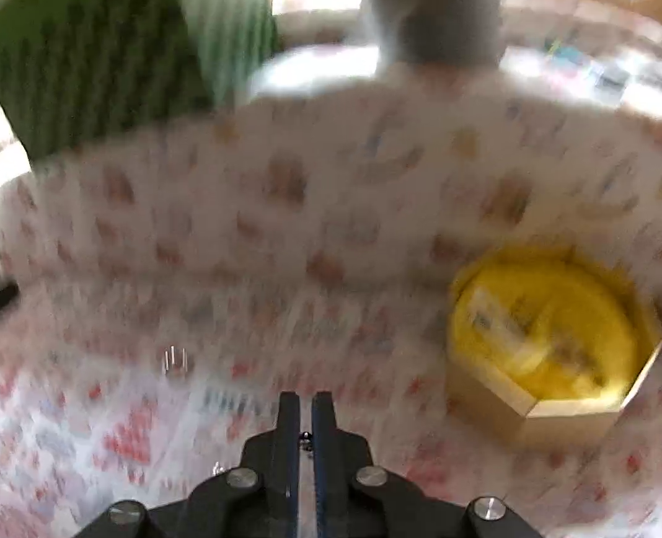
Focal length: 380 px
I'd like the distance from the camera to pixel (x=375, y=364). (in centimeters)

21.5 cm.

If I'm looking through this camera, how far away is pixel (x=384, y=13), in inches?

6.5 in.

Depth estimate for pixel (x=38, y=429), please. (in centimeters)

19.5 cm.

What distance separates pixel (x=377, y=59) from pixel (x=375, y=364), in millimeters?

178 mm.

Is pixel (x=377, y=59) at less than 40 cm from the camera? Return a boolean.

True

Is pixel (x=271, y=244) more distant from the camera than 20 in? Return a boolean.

False

